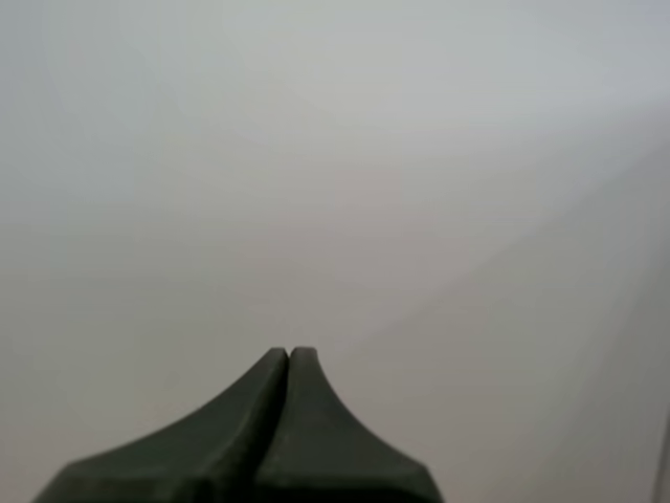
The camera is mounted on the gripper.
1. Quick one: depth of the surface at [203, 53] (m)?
0.42 meters.
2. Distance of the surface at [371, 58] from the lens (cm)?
42 centimeters.
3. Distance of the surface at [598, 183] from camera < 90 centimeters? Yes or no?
Yes.
